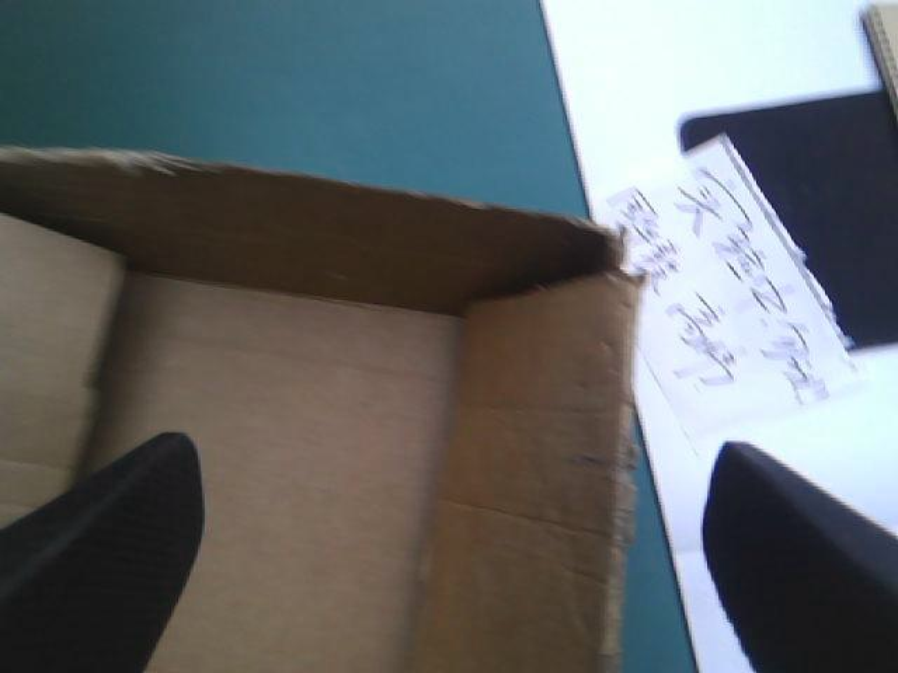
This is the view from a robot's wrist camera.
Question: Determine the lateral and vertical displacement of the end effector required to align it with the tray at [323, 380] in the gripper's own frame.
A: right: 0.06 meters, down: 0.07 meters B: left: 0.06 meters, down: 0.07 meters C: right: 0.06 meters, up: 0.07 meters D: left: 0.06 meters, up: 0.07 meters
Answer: B

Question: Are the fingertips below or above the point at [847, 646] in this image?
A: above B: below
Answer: A

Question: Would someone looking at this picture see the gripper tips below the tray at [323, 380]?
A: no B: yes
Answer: B

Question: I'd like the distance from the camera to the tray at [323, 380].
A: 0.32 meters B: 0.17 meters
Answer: A

